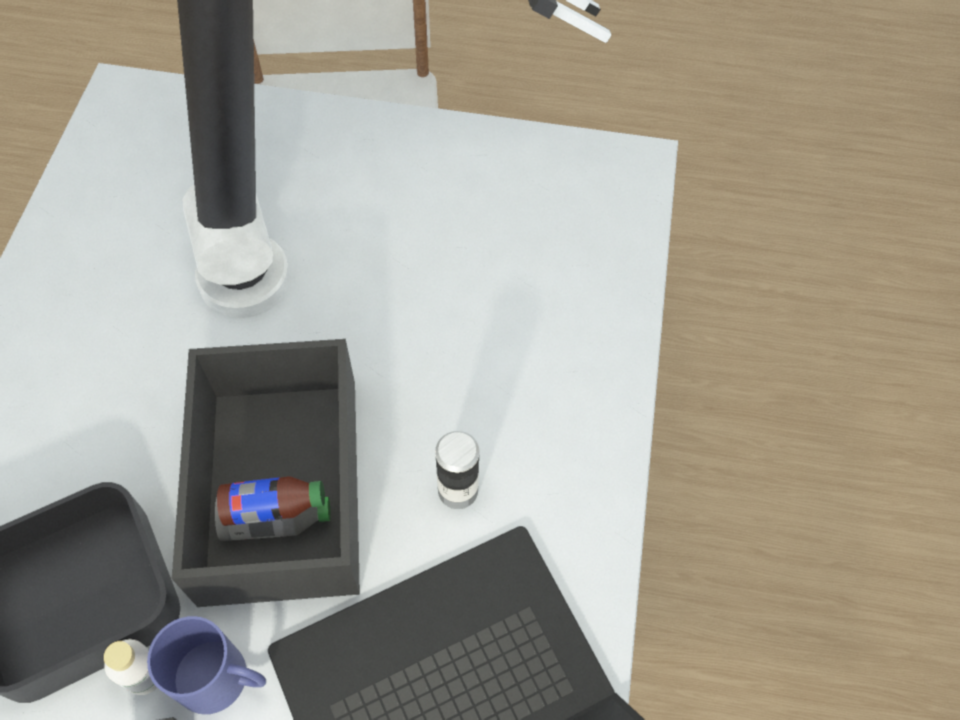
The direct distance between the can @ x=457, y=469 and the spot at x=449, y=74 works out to 199 cm.
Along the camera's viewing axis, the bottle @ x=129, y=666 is 107 cm out.
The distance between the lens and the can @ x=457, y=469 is 114 cm.
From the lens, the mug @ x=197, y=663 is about 116 cm away.
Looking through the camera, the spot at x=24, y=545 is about 122 cm away.
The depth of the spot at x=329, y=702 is 113 cm.
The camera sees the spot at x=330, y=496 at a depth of 126 cm.
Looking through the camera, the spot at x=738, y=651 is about 205 cm away.
